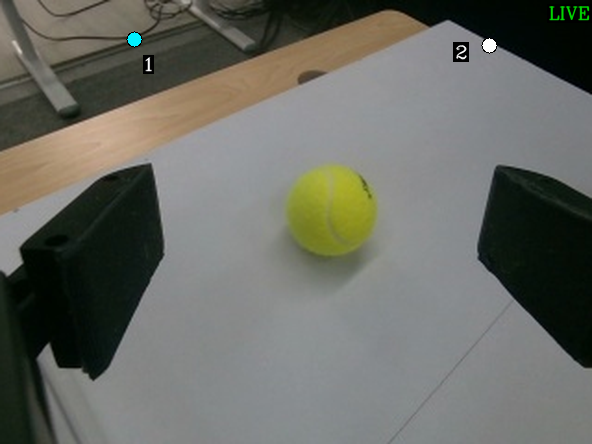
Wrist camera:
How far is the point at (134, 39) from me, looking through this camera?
Somewhere near 177.6 cm.
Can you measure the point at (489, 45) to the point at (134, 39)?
It's about 166.7 cm.
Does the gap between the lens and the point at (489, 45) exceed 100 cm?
no
